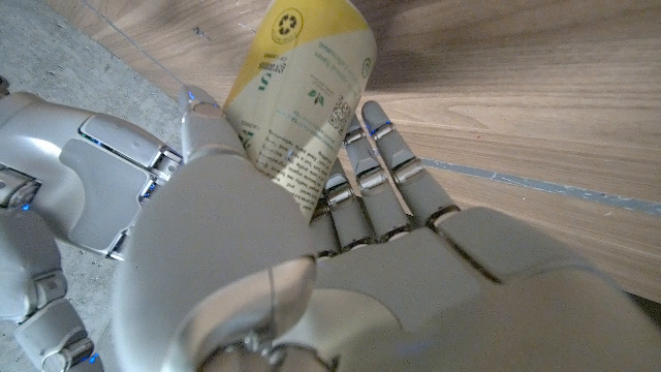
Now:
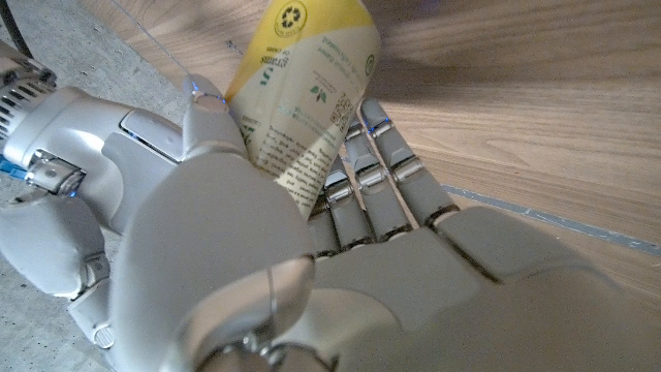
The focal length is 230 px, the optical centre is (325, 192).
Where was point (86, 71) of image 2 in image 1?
[53, 71]
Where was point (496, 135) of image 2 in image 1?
[455, 101]
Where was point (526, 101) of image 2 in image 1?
[475, 63]
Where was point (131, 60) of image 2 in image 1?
[101, 57]
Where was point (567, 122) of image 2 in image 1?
[513, 80]
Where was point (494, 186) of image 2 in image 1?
[461, 153]
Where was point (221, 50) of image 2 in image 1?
[189, 38]
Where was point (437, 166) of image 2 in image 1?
[410, 139]
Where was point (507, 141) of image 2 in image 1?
[465, 105]
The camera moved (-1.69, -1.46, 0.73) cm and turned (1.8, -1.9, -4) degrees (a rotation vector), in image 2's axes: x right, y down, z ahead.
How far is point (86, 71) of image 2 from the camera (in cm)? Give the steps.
Match in image 1: (53, 71)
Lens distortion: small, but non-square pixels can throw off triangulation
Depth ≈ 52.0 cm
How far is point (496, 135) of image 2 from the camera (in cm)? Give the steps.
Match in image 1: (455, 101)
Lens distortion: small, but non-square pixels can throw off triangulation
Depth ≈ 18.4 cm
